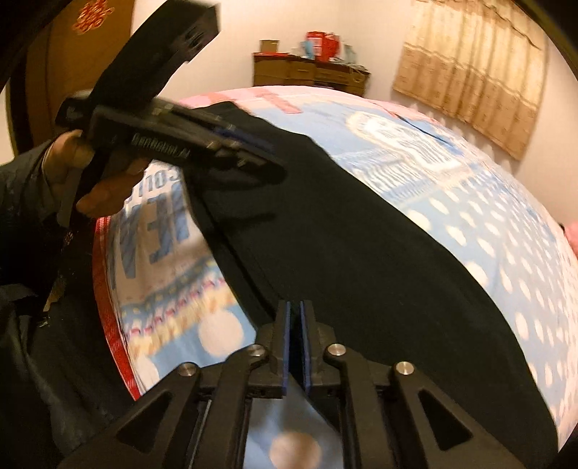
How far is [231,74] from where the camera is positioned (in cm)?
163.9

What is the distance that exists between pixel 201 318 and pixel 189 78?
2.272m

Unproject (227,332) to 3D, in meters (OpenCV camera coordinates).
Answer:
(-0.040, 0.053, 0.129)

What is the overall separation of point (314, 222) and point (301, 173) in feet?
0.235

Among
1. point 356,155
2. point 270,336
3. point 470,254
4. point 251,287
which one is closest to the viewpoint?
point 270,336

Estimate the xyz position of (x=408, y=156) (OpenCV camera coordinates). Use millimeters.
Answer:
(228, -180, 361)

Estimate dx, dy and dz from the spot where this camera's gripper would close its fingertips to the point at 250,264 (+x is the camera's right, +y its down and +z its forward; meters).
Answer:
(-0.030, -0.025, 0.027)

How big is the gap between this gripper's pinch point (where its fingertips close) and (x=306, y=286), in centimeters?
2.2

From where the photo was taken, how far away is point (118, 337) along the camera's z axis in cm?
11.8

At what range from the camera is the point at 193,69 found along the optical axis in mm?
1399

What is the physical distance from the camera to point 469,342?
4.49 inches

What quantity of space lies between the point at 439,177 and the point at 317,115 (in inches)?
11.81

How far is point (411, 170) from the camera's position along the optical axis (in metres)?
0.316

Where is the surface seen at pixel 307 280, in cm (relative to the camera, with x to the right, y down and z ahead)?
(1.1, 2.1, 14.9)

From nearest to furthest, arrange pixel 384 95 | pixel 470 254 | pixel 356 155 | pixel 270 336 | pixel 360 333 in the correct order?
pixel 270 336 < pixel 360 333 < pixel 470 254 < pixel 356 155 < pixel 384 95

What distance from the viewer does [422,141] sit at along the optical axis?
0.460 meters

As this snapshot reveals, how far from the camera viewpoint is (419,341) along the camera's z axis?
0.391ft

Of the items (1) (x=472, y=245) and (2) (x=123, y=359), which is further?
(1) (x=472, y=245)

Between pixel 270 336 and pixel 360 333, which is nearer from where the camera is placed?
pixel 270 336

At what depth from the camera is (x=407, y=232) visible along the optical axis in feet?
0.597

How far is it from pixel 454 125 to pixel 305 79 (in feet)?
4.855

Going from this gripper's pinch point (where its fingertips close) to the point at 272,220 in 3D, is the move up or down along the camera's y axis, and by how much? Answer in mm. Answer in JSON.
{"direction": "up", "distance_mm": 60}

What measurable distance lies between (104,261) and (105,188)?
0.069 meters

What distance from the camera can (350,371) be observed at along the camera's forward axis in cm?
6.4

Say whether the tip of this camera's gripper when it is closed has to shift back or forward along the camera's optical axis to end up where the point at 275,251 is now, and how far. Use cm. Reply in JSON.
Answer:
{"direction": "forward", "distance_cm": 3.5}

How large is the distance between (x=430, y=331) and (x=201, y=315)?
0.156 metres

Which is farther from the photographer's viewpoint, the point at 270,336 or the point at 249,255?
the point at 249,255
